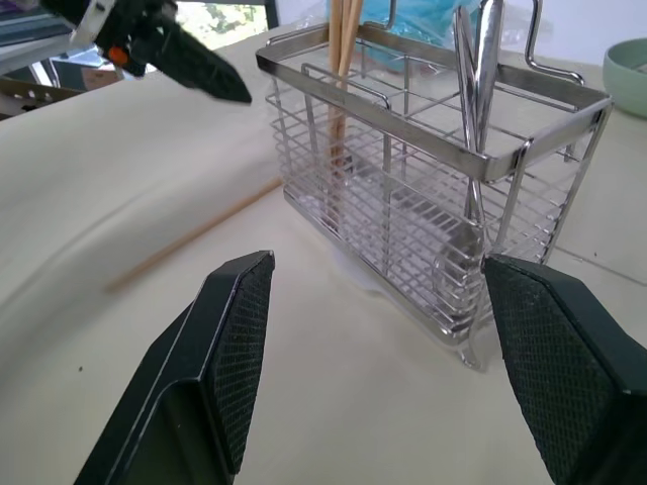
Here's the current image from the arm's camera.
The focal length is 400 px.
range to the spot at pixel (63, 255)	0.351 m
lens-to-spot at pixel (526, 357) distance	0.078 m
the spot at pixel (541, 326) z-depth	0.073 m
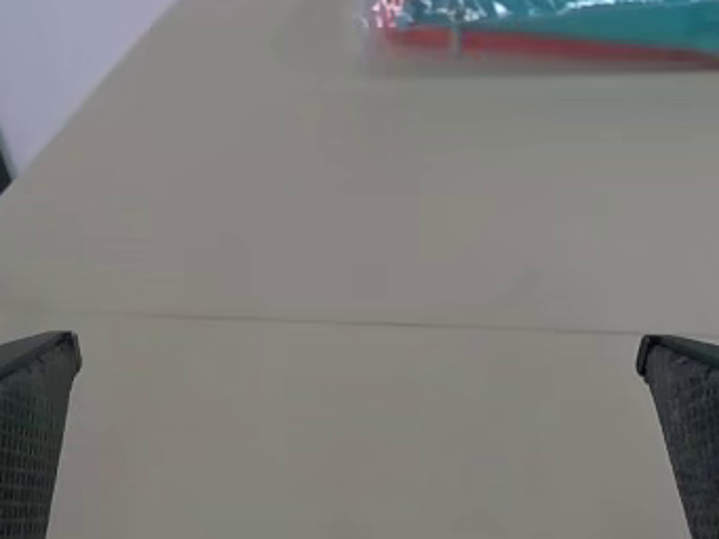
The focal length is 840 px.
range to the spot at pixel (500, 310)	0.311 m
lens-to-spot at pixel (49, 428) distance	0.091 m
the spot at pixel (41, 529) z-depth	0.086 m
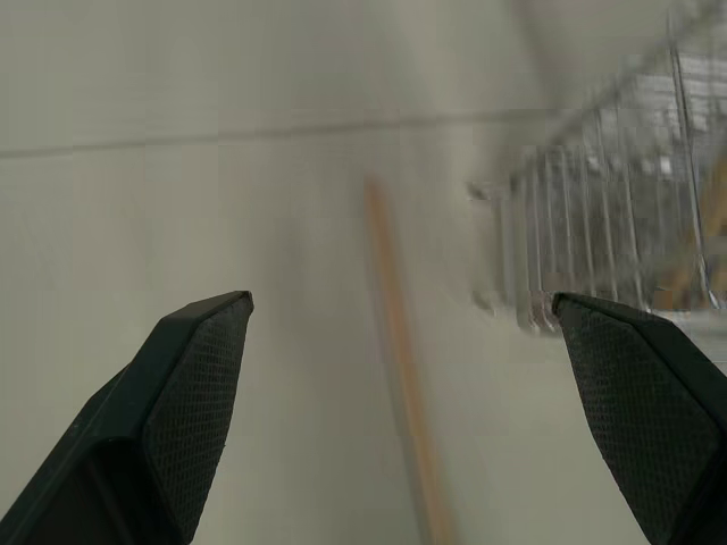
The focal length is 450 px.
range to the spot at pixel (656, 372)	0.068 m
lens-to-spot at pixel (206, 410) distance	0.075 m
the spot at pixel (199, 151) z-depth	0.206 m
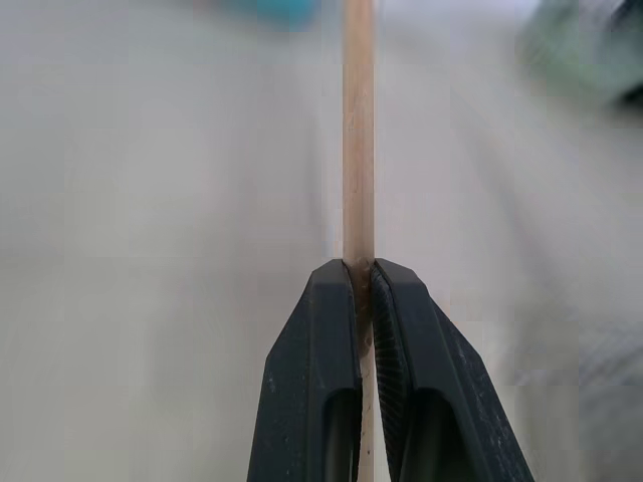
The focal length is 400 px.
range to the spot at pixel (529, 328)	0.216 m
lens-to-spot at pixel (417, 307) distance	0.072 m
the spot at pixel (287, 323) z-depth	0.071 m
